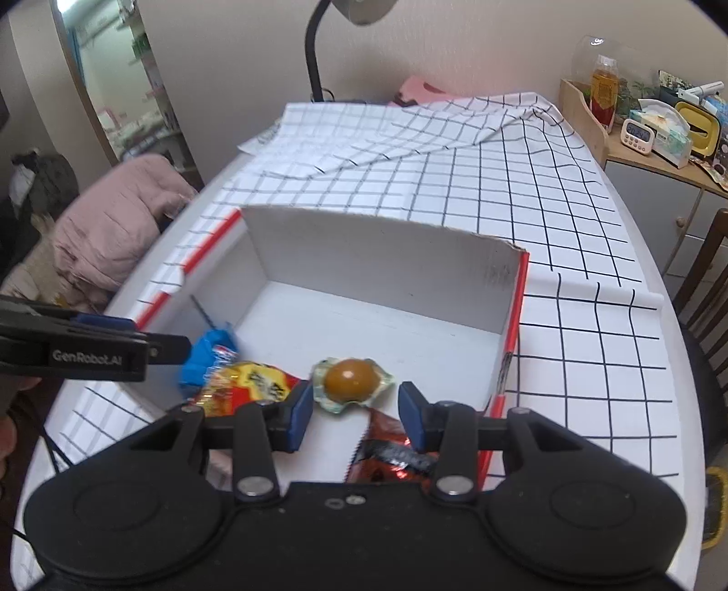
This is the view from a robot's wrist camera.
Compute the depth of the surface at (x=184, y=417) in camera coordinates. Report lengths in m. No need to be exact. It's roughly 0.08 meters from the lens.
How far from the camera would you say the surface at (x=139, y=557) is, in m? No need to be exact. The surface at (x=139, y=557) sits about 0.03 meters away.
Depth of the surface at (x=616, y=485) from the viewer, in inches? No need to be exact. The camera is 2 inches from the surface at (x=616, y=485).
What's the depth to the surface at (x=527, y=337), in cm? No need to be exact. The surface at (x=527, y=337) sits about 30 centimeters away.
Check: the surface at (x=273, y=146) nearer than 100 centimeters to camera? yes
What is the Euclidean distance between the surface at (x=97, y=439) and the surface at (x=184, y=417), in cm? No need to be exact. About 36 centimeters apart.
